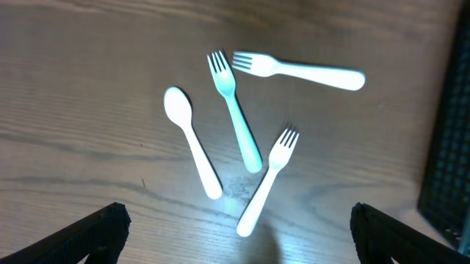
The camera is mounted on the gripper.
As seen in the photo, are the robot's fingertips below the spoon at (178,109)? yes
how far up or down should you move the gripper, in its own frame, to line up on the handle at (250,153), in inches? down by 3.5
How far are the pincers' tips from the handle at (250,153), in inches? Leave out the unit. 8.5
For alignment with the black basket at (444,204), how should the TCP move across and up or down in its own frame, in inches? right by 9.0 / down by 4.5
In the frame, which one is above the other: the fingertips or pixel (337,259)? the fingertips
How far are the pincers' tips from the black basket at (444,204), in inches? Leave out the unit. 11.3
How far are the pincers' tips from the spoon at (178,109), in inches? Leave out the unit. 9.5
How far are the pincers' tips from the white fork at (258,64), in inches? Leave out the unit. 9.3
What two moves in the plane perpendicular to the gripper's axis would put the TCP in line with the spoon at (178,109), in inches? left by 3.0 / down by 1.6
